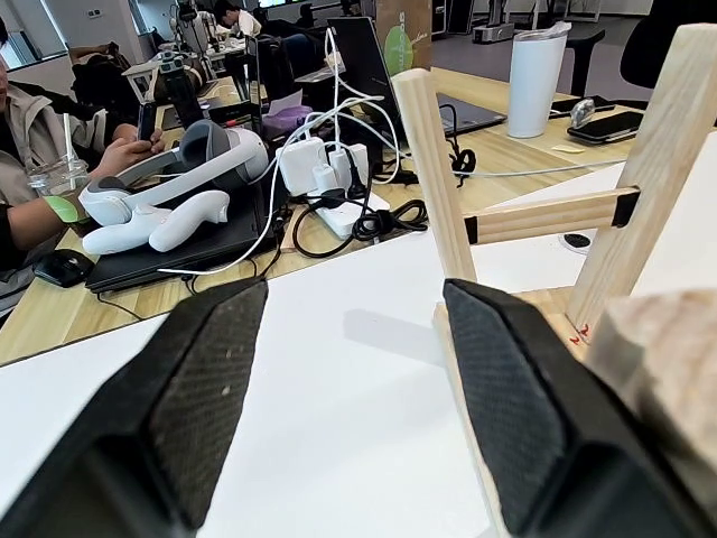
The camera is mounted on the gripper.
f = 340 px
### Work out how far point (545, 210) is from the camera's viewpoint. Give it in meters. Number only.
0.235

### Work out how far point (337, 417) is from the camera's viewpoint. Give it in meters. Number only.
0.289

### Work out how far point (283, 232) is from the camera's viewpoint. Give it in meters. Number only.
0.546

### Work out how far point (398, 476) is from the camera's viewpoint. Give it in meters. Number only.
0.248

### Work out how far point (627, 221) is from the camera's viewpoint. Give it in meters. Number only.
0.238

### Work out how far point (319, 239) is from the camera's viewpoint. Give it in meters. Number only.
0.517

